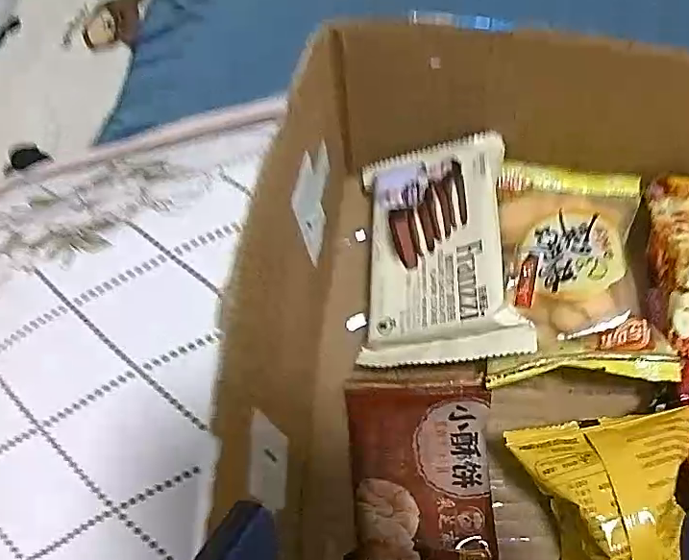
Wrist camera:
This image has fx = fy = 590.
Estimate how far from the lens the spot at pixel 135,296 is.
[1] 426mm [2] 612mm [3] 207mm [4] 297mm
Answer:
4
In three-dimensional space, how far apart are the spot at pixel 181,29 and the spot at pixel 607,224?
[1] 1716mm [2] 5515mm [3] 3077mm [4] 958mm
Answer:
4
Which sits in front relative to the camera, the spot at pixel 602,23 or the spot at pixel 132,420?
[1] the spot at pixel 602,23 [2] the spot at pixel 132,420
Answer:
2
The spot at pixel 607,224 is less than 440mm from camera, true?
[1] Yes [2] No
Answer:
1
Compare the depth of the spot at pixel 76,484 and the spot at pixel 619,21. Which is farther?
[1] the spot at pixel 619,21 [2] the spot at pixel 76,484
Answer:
1
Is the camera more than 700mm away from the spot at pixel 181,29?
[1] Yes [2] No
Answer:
1
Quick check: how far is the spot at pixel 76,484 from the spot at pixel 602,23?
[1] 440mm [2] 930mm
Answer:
2
